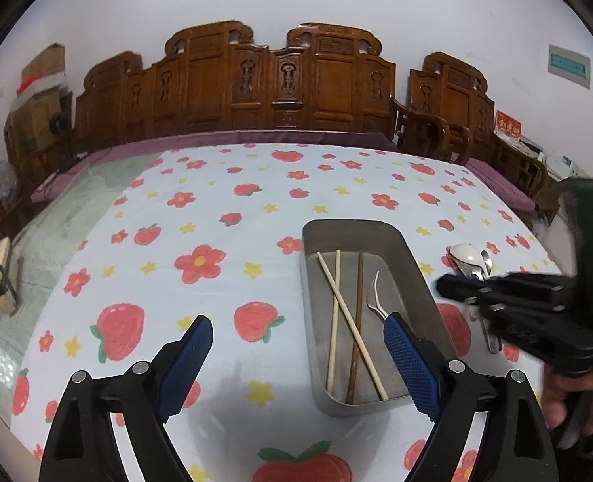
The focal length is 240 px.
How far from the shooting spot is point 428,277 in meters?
0.298

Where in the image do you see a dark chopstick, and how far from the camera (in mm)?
[358, 319], 243 mm

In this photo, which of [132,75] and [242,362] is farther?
[132,75]

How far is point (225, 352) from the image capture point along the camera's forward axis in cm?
21.1

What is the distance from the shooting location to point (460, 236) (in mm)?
375

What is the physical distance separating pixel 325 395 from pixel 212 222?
303 mm

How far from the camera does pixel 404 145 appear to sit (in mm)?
1026

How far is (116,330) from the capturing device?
8.25 inches

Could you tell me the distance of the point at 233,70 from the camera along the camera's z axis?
1.050m

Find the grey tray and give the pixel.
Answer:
(311, 283)

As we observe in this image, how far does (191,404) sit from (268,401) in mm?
71

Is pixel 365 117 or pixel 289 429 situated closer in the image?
pixel 289 429

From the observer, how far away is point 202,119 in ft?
3.792

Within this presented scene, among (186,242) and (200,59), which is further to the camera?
(200,59)

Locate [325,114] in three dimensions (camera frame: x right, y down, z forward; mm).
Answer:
(154, -683, 1178)

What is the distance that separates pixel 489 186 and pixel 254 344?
45.49 inches

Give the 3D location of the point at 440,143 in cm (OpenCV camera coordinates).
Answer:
(52.8, -36.6, 73.4)

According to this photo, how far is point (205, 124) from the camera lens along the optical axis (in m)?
1.171

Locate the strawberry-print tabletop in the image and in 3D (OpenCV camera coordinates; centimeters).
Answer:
[161,204], at (-25.6, -7.2, 40.8)

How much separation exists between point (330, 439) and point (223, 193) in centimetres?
41.7
